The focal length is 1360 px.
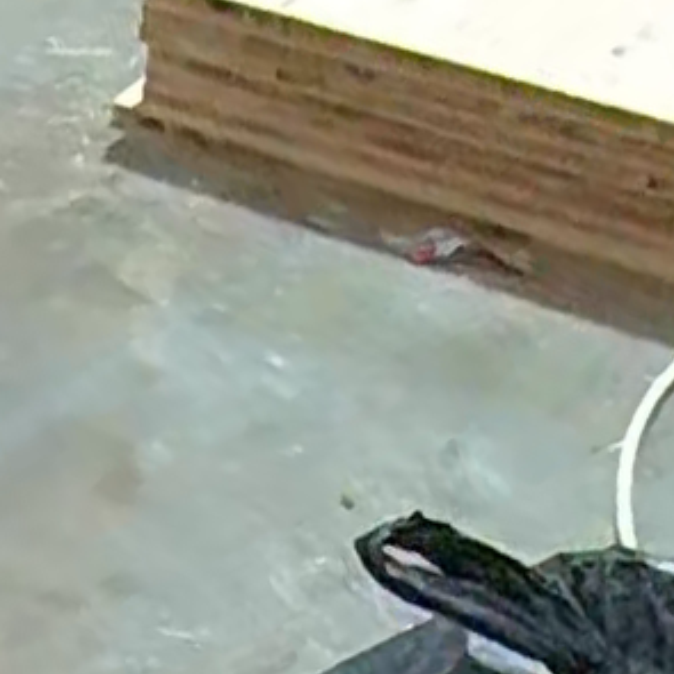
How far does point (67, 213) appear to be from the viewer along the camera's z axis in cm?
103.6

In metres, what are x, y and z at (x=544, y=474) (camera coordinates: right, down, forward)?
(0.126, 0.083, 0.832)

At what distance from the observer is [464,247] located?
102.3 centimetres

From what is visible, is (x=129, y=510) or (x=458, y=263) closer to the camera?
(x=129, y=510)

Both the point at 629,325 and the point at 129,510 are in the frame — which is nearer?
the point at 129,510

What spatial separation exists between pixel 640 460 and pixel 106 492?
0.331 m

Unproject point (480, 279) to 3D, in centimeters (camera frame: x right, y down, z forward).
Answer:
(10.7, -4.3, 101.8)

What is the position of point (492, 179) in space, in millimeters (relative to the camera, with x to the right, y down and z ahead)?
(115, -117, 1012)

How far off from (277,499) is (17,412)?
18.0cm

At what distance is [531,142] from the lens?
0.993 meters

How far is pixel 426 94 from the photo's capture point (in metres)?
1.012

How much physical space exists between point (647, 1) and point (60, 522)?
590 mm

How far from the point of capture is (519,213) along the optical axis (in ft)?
3.308

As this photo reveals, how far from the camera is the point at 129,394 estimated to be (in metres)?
0.898

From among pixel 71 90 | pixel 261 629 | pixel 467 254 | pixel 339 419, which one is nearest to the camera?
pixel 261 629

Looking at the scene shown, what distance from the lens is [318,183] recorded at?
1058mm

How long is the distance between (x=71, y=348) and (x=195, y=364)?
8.7cm

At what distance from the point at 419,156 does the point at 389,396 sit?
214 mm

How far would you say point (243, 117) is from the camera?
106.9 cm

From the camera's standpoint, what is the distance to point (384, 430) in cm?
89.3

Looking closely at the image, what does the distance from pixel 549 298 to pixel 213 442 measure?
0.285 m

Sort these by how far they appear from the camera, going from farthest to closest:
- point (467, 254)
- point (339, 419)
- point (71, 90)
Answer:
point (71, 90)
point (467, 254)
point (339, 419)
